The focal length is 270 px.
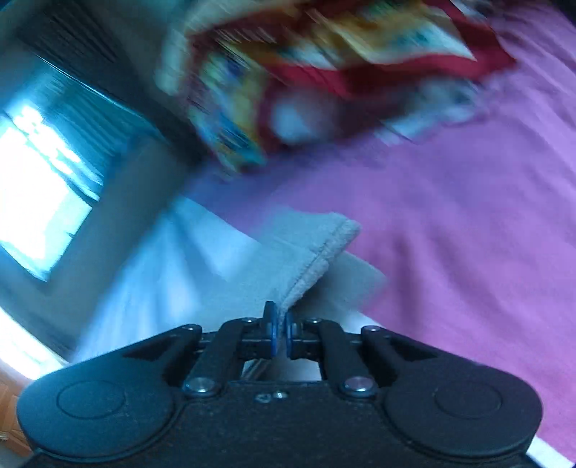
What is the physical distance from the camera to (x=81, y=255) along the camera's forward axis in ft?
4.788

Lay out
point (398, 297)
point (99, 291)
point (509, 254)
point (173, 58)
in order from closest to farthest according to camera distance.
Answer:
point (509, 254) → point (398, 297) → point (173, 58) → point (99, 291)

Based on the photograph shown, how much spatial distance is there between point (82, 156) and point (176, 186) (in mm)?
897

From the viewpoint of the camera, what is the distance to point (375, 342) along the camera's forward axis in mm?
77

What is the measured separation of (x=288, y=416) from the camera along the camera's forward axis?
0.047 meters

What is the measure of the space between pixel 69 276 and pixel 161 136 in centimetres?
123.4

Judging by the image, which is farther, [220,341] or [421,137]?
[421,137]

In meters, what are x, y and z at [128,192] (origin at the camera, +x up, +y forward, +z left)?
(0.368, 1.604, 1.158)

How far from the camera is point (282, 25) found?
28.3 cm

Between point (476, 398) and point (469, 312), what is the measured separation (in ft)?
0.300

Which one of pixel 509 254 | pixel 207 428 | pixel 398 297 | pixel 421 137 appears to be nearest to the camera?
pixel 207 428

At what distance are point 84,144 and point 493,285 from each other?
2403 mm

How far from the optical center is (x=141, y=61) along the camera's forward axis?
1.381m

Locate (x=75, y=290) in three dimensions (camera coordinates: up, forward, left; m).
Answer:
(-0.337, 1.444, 1.589)

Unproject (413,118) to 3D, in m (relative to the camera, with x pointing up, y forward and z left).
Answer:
(0.146, 0.260, -0.140)

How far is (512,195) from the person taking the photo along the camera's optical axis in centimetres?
12.7

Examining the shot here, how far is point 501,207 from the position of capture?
0.130m

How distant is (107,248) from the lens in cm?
156.1

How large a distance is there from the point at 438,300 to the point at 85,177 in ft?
7.470

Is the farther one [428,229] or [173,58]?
[173,58]

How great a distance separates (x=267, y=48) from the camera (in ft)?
1.016

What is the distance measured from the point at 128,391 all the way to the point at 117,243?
195.9cm

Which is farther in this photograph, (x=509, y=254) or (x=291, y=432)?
(x=509, y=254)
